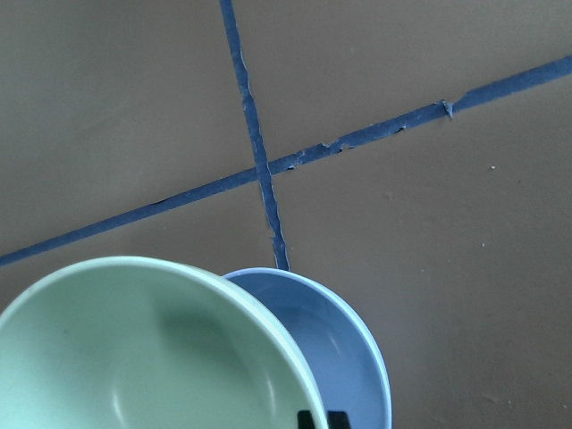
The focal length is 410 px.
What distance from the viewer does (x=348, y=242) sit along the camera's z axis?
0.27m

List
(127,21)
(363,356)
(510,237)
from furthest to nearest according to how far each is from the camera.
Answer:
(127,21) > (363,356) > (510,237)

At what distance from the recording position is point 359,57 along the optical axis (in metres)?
0.27

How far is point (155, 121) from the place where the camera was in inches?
13.54

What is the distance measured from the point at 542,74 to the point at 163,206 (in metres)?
0.27

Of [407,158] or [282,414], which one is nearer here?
[282,414]

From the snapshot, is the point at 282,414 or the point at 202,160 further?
the point at 202,160

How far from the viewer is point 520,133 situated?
231 millimetres

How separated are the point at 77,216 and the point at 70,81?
13.0 centimetres

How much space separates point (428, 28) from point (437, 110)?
5.3cm

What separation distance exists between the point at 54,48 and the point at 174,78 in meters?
0.16

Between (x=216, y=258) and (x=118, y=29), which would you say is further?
(x=118, y=29)

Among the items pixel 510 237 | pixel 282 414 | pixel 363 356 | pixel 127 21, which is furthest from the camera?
pixel 127 21

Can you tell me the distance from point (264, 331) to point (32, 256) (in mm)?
319

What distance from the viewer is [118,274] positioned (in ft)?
0.61

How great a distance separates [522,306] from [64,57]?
1.417 feet

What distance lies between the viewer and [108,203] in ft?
1.18

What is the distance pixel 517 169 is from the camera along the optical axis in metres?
0.23

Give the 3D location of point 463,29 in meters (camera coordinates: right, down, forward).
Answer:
(0.105, -0.110, 0.247)

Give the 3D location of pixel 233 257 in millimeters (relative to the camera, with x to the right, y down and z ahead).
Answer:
(-39, 33, 305)

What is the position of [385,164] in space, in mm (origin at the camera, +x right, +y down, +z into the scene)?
(62, -31, 262)

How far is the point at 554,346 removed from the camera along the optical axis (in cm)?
21.9

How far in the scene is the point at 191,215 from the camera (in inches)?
12.71
